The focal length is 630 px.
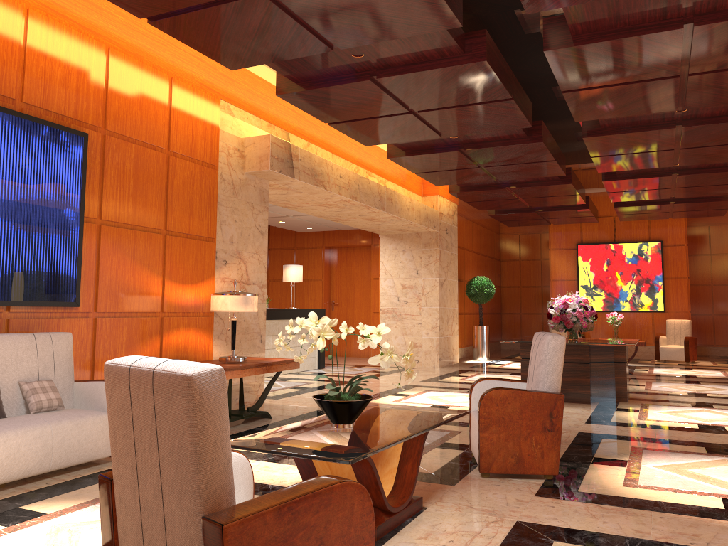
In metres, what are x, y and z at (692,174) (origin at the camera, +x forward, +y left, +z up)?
(9.90, -5.17, 1.15)

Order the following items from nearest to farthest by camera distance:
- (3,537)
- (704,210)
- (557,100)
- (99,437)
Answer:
(3,537) → (99,437) → (557,100) → (704,210)

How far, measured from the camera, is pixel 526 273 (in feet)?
61.8

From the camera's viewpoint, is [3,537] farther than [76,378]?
No

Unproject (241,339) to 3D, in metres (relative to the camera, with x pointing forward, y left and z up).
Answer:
(7.28, 1.42, -1.06)

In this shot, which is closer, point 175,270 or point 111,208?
point 111,208

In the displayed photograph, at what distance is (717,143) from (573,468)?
18.1 ft

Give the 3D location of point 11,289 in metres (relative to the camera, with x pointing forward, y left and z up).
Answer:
(4.63, 2.59, -0.31)

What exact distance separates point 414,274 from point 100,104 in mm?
8390

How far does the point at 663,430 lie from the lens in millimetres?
6002

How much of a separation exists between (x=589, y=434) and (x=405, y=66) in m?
3.77

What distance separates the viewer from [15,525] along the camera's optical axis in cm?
324

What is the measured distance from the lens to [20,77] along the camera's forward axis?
4831 mm

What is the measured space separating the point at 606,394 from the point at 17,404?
653cm

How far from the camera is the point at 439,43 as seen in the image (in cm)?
535

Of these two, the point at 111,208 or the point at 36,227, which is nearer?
the point at 36,227

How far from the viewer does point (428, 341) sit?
41.7ft

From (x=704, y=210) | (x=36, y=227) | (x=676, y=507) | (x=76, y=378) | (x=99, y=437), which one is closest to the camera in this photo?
(x=676, y=507)

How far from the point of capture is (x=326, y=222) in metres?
13.0

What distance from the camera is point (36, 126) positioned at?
4.86m

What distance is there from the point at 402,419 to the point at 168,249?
3.48 metres

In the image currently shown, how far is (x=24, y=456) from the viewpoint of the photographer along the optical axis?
3908 mm

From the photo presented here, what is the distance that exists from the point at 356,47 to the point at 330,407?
3.35 meters
